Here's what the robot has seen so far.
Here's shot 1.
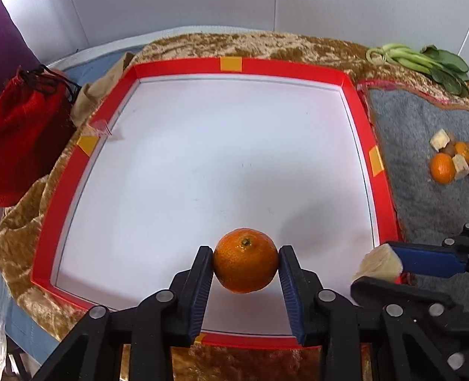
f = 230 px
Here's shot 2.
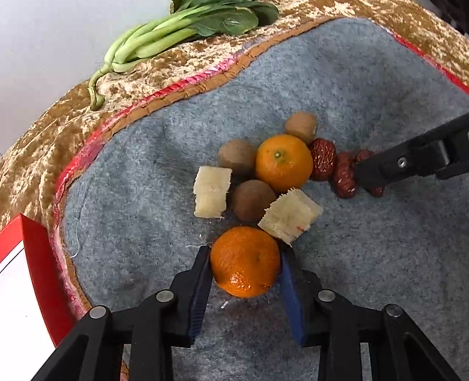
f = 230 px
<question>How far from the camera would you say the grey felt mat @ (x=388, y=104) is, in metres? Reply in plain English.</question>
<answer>In camera coordinates, the grey felt mat @ (x=388, y=104) has a depth of 0.153 meters.</answer>
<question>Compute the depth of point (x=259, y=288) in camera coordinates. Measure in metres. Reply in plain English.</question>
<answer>The z-distance from the camera to point (x=259, y=288) is 0.099 meters.</answer>
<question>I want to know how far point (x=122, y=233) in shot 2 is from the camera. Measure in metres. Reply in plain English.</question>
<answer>Measured from the camera, point (x=122, y=233) in shot 2 is 0.122 meters away.</answer>
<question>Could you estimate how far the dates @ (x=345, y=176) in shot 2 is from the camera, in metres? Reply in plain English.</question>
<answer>The dates @ (x=345, y=176) in shot 2 lies at roughly 0.127 meters from the camera.</answer>
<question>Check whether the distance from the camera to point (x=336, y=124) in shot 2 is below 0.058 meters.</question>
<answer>No</answer>
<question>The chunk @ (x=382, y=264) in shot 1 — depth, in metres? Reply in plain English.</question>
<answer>The chunk @ (x=382, y=264) in shot 1 appears at a camera distance of 0.101 meters.</answer>
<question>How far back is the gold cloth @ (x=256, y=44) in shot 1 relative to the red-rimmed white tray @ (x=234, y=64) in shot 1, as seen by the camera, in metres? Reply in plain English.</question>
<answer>The distance from the camera to the gold cloth @ (x=256, y=44) in shot 1 exceeds that to the red-rimmed white tray @ (x=234, y=64) in shot 1 by 0.047 meters.</answer>
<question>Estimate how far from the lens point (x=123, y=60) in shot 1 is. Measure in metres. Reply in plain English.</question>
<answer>The depth of point (x=123, y=60) in shot 1 is 0.250 meters.</answer>
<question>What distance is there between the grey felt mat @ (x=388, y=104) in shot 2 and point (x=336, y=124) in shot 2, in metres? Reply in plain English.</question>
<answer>The real-world distance between the grey felt mat @ (x=388, y=104) in shot 2 and point (x=336, y=124) in shot 2 is approximately 0.064 meters.</answer>
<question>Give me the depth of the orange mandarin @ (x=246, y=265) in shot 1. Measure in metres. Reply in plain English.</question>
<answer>Relative to the camera, the orange mandarin @ (x=246, y=265) in shot 1 sits at a depth of 0.098 meters.</answer>
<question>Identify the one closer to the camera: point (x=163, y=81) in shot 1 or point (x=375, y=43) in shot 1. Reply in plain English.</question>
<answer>Of point (x=163, y=81) in shot 1 and point (x=375, y=43) in shot 1, the camera is closer to point (x=163, y=81) in shot 1.</answer>
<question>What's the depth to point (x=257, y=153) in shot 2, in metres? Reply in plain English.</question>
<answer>From the lens, point (x=257, y=153) in shot 2 is about 0.131 meters away.</answer>
